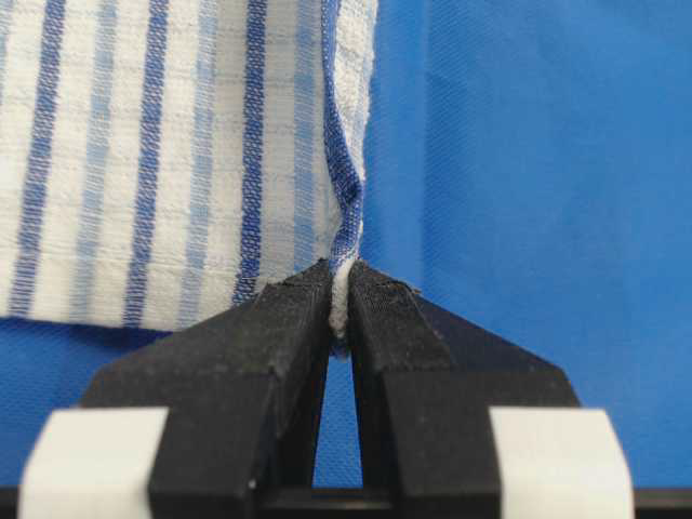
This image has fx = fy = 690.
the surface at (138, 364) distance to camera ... 86 millimeters
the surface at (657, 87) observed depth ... 246 millimeters
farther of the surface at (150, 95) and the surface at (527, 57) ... The surface at (527, 57)
